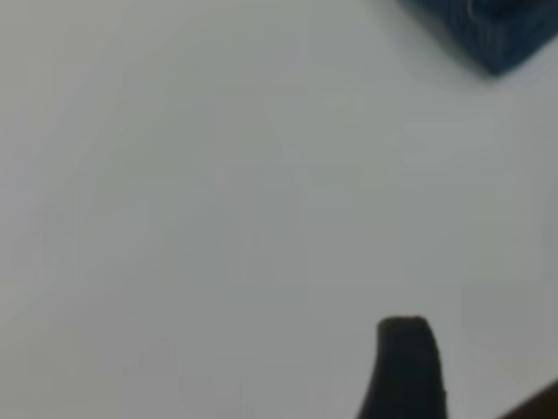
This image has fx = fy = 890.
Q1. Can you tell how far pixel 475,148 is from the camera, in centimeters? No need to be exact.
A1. Approx. 54 centimeters

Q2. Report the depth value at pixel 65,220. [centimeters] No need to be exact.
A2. Approx. 54 centimeters

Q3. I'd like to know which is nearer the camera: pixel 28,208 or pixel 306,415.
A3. Pixel 306,415

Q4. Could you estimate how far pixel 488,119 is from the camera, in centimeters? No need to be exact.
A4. Approx. 55 centimeters

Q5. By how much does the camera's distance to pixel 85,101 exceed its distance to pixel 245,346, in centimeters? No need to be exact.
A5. Approx. 8 centimeters

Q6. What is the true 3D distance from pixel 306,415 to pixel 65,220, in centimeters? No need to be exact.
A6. Approx. 19 centimeters

